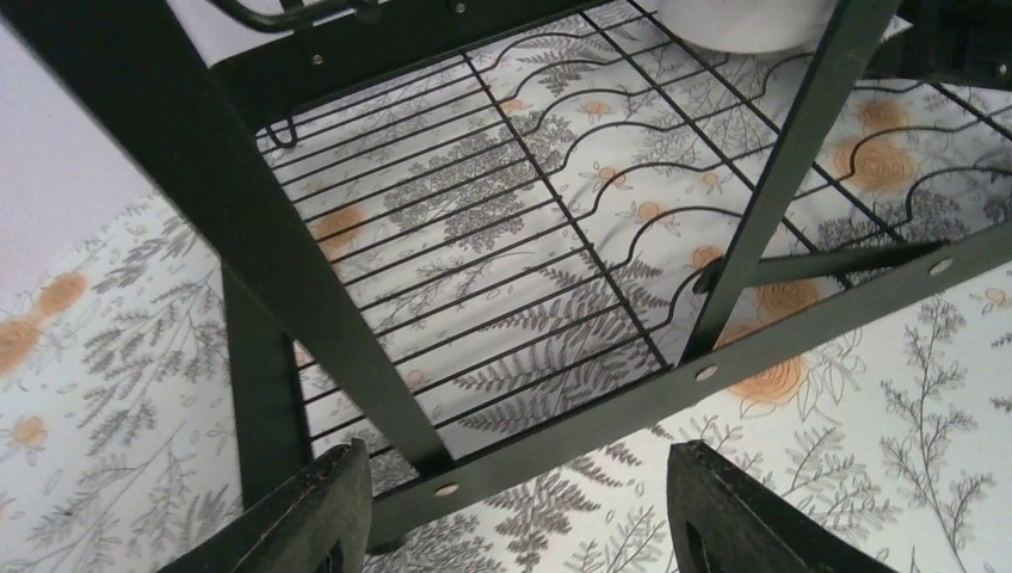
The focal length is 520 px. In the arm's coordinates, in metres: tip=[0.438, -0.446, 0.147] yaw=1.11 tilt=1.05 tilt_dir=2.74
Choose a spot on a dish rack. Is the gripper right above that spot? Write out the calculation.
Dish rack: pixel (352, 154)
Going straight down, the gripper lands at: (553, 562)
Error right in the picture ≈ -0.123 m
Error up in the picture ≈ 0.244 m
Picture right, in the arm's axes = (cos(yaw), sin(yaw)) = (cos(1.11), sin(1.11)) = (0.445, 0.896)
Picture up, in the arm's axes = (-sin(yaw), cos(yaw)) = (-0.896, 0.445)
Move = error right × picture right + error up × picture up = -0.123 × (0.445, 0.896) + 0.244 × (-0.896, 0.445) = (-0.273, -0.002) m
Goal = tip + move = (0.438, -0.446) + (-0.273, -0.002) = (0.165, -0.448) m
Length of the move = √((-0.273)² + (-0.002)²) = 0.273 m
Lined up (within 0.02 m)? 0.273 ≥ 0.02, so no
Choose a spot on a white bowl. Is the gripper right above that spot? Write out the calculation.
White bowl: pixel (739, 26)
Going straight down, the gripper lands at: (553, 562)
Error right in the picture ≈ 0.125 m
Error up in the picture ≈ 0.271 m
Picture right, in the arm's axes = (cos(yaw), sin(yaw)) = (cos(1.11), sin(1.11)) = (0.445, 0.896)
Picture up, in the arm's axes = (-sin(yaw), cos(yaw)) = (-0.896, 0.445)
Move = error right × picture right + error up × picture up = 0.125 × (0.445, 0.896) + 0.271 × (-0.896, 0.445) = (-0.187, 0.233) m
Goal = tip + move = (0.438, -0.446) + (-0.187, 0.233) = (0.251, -0.213) m
Length of the move = √((-0.187)² + 0.233²) = 0.299 m
Lined up (within 0.02 m)? 0.299 ≥ 0.02, so no
